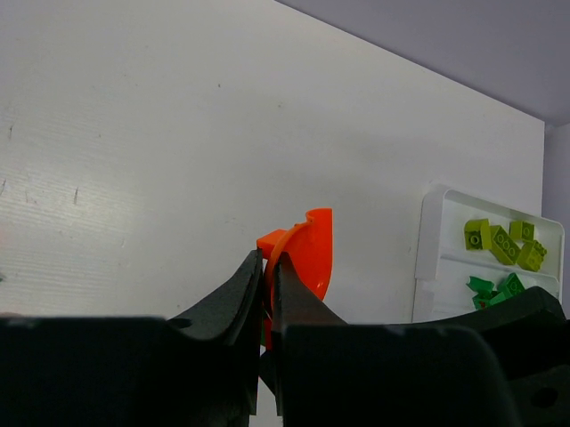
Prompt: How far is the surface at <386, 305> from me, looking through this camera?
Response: Roughly 19.2 in from the viewpoint.

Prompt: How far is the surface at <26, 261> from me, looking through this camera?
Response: Roughly 13.5 in from the viewpoint.

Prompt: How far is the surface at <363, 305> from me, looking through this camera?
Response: Roughly 18.7 in from the viewpoint.

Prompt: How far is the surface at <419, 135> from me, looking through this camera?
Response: Roughly 21.2 in from the viewpoint.

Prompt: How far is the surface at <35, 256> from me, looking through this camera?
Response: Roughly 13.7 in from the viewpoint.

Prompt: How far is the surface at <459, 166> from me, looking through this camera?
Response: Roughly 22.1 in from the viewpoint.

